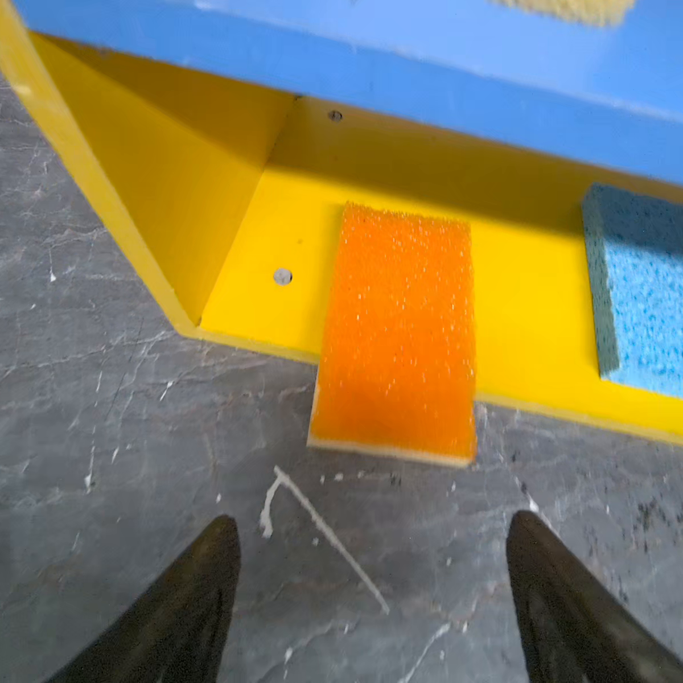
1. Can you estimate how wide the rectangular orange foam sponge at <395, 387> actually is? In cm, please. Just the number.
6.7
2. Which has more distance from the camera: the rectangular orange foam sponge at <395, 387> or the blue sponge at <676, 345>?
blue sponge
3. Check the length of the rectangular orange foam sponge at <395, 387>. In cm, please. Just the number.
11.3
